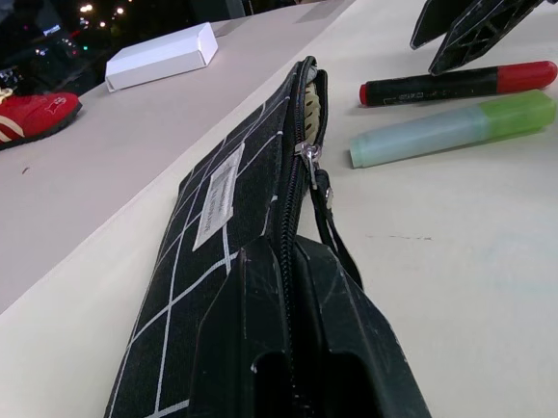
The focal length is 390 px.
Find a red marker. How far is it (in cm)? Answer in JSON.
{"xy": [529, 76], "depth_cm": 24.9}
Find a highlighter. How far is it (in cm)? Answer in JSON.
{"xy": [526, 111], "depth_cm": 22.1}
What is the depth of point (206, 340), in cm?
6.7
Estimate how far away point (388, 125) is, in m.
0.277
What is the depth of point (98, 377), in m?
0.186
